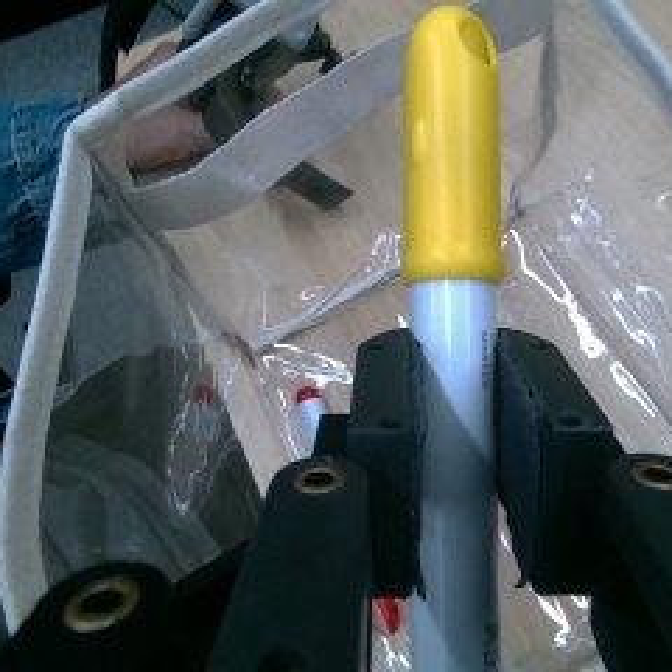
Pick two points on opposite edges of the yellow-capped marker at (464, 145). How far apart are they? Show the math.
Physical span ≈ 1.8 cm
Edges: (407, 145), (497, 145)
Apparent span = 497 − 407 = 90 px
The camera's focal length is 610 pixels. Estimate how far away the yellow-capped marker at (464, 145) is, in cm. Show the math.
Distance = focal length × physical span / apparent span = 610 × 1.8 / 90 = 12.2 cm
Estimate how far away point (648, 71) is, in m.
0.169
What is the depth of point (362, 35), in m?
0.470
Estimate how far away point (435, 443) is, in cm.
10.1
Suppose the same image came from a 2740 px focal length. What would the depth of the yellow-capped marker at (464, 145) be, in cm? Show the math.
Distance = focal length × physical span / apparent span = 2740 × 1.8 / 90 = 54.8 cm
